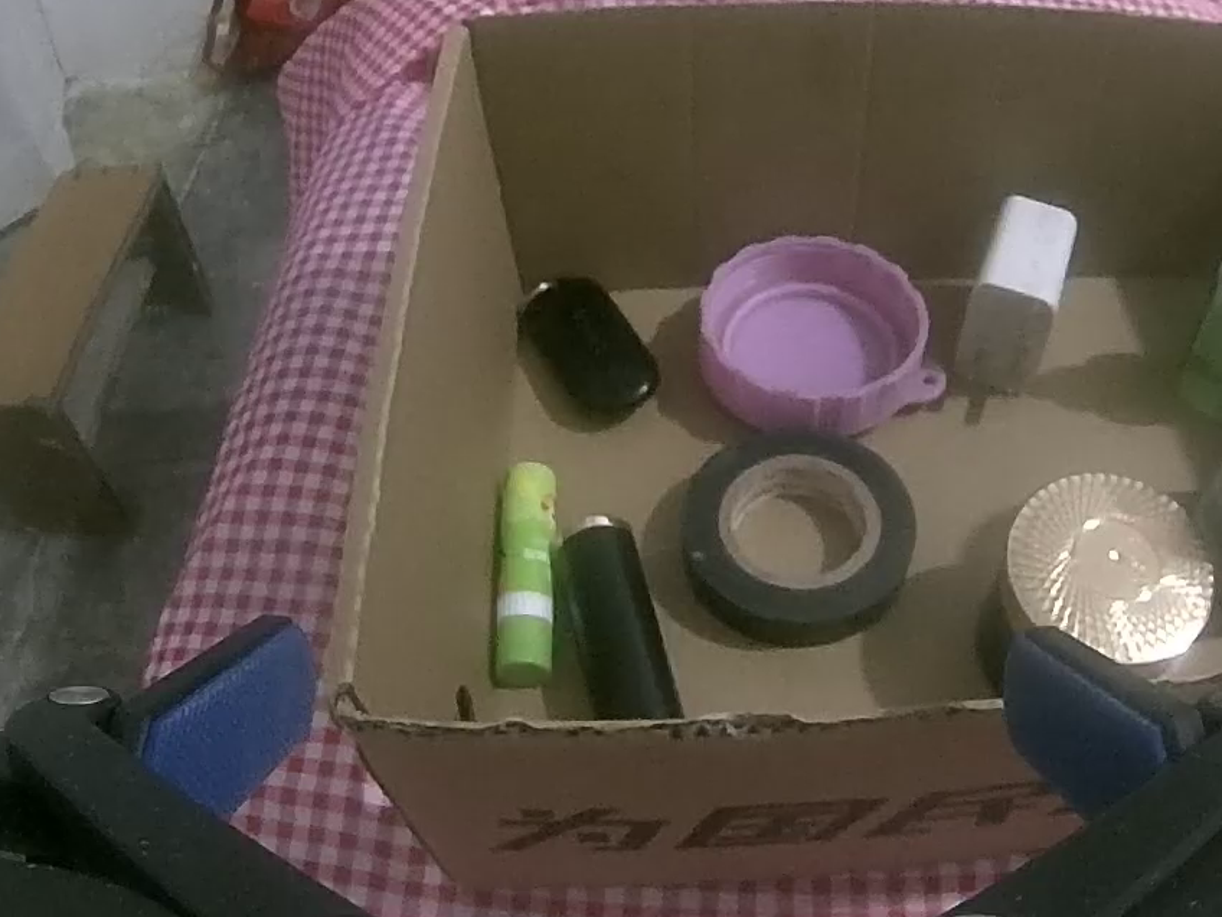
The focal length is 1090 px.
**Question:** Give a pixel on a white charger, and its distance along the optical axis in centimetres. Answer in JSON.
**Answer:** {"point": [1018, 289], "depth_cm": 31}

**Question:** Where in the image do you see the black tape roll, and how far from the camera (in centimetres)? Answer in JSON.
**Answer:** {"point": [797, 534], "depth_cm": 29}

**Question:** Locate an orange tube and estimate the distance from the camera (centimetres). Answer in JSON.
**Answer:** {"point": null, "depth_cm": null}

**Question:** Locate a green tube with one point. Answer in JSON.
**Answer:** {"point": [523, 570]}

